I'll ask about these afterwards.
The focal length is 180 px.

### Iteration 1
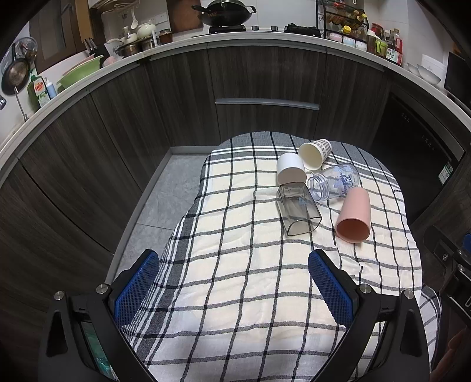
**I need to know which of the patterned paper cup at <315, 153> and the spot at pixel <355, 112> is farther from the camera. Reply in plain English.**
The spot at pixel <355, 112> is further away.

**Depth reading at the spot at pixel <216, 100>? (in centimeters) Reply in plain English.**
The depth is 91.5 centimeters.

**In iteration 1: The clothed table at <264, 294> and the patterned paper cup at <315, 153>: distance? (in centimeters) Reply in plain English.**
33.9 centimeters or so.

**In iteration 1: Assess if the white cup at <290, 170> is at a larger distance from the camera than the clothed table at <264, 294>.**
Yep


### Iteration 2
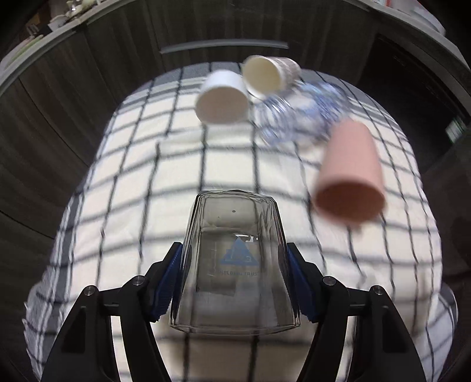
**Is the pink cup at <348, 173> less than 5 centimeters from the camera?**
Nope

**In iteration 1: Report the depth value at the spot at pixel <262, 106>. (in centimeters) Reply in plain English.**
90.1 centimeters, roughly.

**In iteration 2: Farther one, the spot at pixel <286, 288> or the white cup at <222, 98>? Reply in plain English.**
The white cup at <222, 98> is deeper.


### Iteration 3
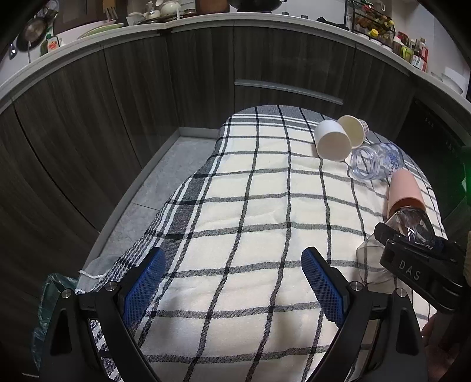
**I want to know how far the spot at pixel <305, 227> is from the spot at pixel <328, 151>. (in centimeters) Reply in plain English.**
approx 16.1 centimeters

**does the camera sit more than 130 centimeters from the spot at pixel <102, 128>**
Nope

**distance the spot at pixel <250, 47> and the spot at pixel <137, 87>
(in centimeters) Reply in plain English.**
~56.9 centimeters


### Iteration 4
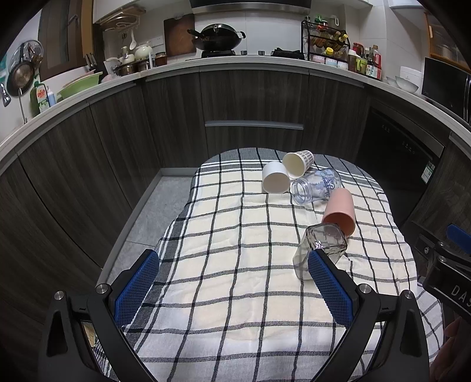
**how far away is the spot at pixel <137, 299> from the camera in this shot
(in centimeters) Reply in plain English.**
That's 7.1 centimeters.

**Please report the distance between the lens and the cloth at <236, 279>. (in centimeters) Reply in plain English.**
Roughly 28.5 centimeters.

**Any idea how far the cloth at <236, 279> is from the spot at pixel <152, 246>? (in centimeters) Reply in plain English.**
Best guess: 75.6 centimeters.

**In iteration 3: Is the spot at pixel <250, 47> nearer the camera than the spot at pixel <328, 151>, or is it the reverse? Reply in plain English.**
The spot at pixel <328, 151>.

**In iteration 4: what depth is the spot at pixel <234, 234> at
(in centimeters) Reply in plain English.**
The camera is 35.7 centimeters from the spot at pixel <234, 234>.

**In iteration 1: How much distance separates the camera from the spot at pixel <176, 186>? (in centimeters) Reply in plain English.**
About 110.4 centimeters.

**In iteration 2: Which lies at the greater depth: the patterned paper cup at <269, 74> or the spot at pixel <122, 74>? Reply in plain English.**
I think the spot at pixel <122, 74>.

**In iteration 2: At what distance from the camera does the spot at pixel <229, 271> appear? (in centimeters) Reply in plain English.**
I'd say 8.9 centimeters.

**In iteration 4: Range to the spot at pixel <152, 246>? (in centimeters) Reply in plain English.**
Depth: 88.4 centimeters.

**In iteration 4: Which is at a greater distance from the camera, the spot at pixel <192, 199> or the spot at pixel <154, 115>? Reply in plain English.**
The spot at pixel <154, 115> is the farther one.

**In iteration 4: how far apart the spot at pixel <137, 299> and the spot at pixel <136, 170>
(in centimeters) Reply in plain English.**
They're about 106.8 centimeters apart.

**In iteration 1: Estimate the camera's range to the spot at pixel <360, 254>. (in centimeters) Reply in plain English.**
29.1 centimeters from the camera.

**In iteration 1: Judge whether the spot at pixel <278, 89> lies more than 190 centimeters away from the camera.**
Nope

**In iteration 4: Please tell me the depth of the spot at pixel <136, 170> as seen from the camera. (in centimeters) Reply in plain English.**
Maybe 96.7 centimeters.

